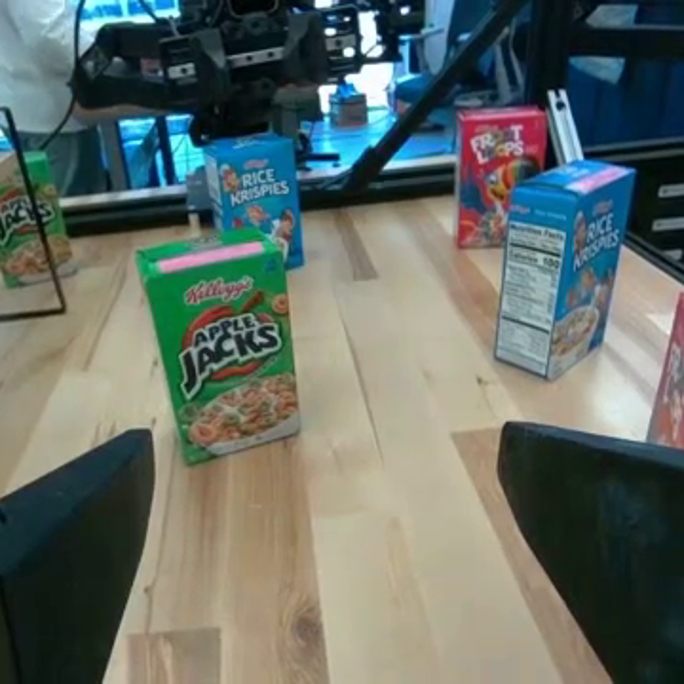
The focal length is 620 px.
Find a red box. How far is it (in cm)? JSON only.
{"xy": [500, 133], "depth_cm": 54.5}
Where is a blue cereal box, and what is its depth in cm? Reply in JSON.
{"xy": [569, 217], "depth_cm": 34.5}
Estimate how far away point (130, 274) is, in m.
0.632
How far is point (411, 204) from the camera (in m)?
0.734
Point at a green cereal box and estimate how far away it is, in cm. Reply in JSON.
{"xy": [213, 278], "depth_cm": 31.2}
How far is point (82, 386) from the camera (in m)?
0.454
